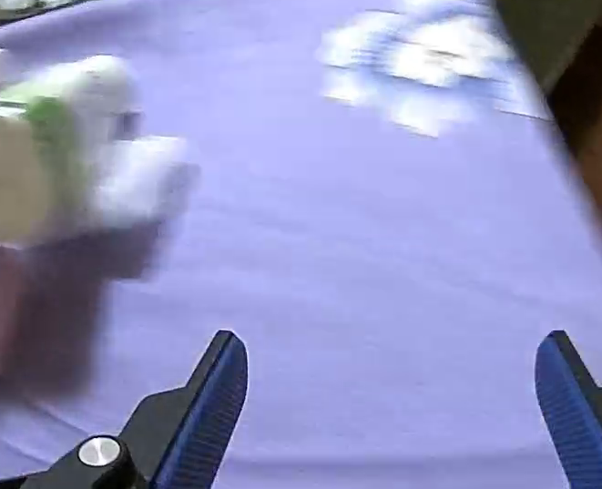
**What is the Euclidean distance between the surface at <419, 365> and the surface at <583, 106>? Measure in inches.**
62.0in

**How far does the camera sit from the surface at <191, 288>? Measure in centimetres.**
21.7cm

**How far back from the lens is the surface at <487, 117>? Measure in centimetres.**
24.7cm

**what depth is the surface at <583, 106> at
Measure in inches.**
57.7in

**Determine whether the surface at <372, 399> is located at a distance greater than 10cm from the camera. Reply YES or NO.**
YES

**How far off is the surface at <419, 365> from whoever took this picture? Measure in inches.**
6.8in

